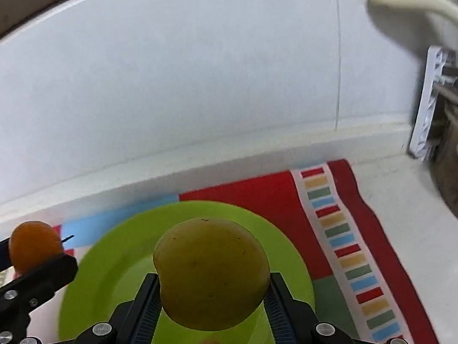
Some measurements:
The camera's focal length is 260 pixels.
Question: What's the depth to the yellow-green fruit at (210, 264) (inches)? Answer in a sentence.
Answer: Its depth is about 3.8 in.

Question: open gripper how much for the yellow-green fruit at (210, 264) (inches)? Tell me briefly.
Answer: The yellow-green fruit at (210, 264): about 1.8 in.

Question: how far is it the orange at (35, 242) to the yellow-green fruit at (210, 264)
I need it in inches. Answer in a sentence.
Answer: The distance is about 4.2 in.

